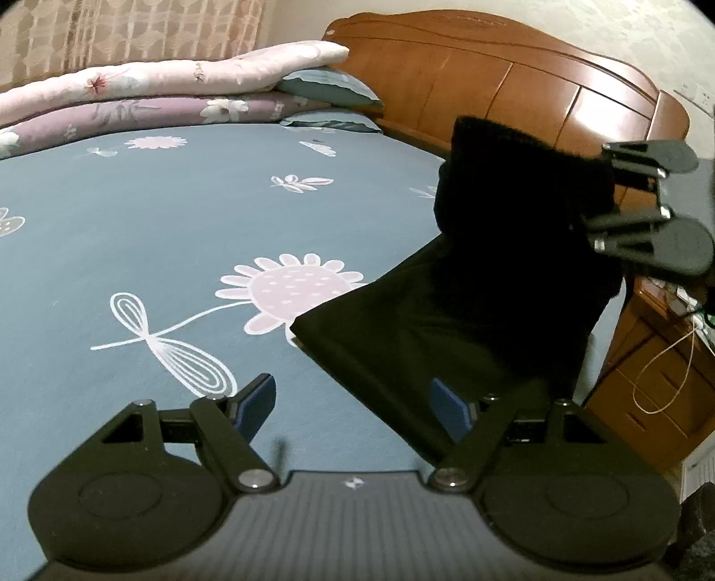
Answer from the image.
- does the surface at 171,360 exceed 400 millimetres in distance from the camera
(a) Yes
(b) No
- b
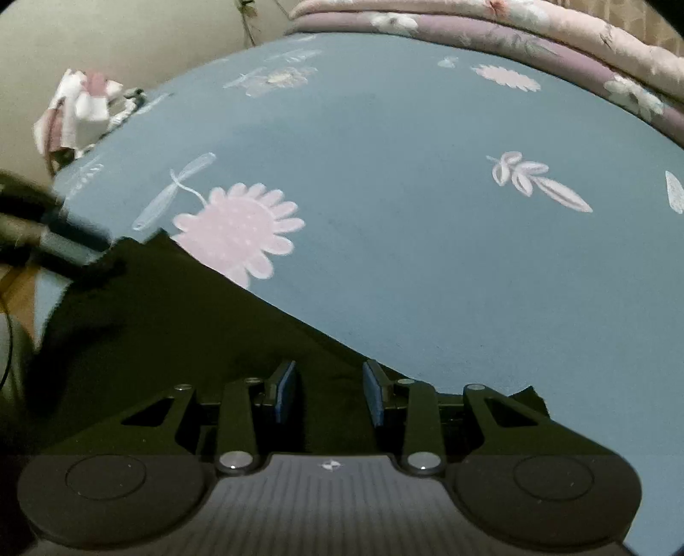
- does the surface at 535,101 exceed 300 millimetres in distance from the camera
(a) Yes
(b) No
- a
